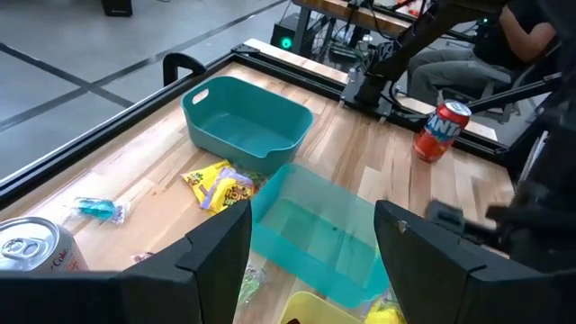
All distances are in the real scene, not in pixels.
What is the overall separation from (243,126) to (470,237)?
422 millimetres

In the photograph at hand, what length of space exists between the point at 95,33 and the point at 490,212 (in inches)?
127.18

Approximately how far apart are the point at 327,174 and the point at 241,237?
0.447 meters

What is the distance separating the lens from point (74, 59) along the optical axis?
7.228ft

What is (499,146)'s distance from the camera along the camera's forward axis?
0.693 metres

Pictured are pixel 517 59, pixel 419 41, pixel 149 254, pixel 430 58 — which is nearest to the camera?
pixel 149 254

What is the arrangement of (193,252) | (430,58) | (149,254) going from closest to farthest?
(193,252), (149,254), (430,58)

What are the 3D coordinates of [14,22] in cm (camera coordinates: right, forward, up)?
(-229.1, 241.3, 118.6)

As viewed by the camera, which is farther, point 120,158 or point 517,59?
point 517,59

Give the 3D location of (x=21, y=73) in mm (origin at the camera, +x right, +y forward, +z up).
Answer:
(-1811, 1945, 613)

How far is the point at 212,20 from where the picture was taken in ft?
11.078

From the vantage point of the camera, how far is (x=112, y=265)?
33.3cm

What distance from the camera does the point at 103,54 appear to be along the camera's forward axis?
2.349 meters

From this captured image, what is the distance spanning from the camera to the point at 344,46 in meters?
2.703

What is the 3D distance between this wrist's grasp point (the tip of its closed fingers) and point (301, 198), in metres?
0.348

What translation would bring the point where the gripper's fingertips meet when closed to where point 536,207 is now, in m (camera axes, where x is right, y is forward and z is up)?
(0.191, 0.126, -0.016)

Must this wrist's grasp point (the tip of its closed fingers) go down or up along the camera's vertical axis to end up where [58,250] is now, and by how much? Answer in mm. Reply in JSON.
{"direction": "down", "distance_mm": 47}

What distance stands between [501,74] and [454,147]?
145.4 centimetres

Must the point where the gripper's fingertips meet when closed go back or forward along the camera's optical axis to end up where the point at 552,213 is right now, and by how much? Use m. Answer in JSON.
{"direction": "forward", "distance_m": 0.119}

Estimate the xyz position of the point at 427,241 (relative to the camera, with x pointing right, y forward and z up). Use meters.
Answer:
(0.035, 0.073, -0.019)

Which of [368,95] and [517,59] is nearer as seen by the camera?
[368,95]

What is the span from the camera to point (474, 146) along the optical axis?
0.688m

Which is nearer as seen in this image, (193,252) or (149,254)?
(193,252)

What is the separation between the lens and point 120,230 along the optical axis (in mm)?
365

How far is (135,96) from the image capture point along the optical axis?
6.643ft

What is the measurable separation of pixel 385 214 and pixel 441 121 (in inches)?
21.63

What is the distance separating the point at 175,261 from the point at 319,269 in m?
0.306
